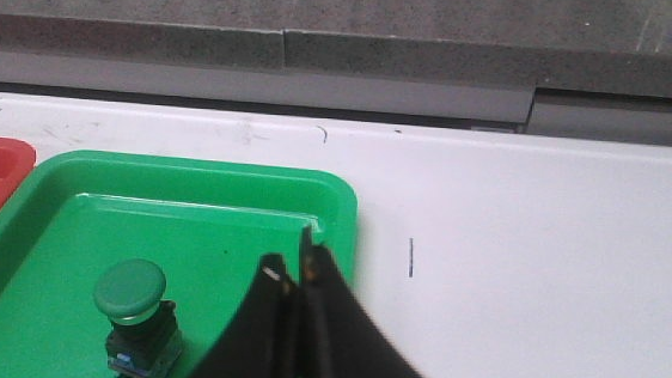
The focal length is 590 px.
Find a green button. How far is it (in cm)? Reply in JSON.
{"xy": [128, 292], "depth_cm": 31.4}
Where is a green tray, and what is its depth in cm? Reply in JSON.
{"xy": [6, 358], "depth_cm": 36.8}
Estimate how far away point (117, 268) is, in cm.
32.8
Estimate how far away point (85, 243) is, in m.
0.447
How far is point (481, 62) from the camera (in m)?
0.509
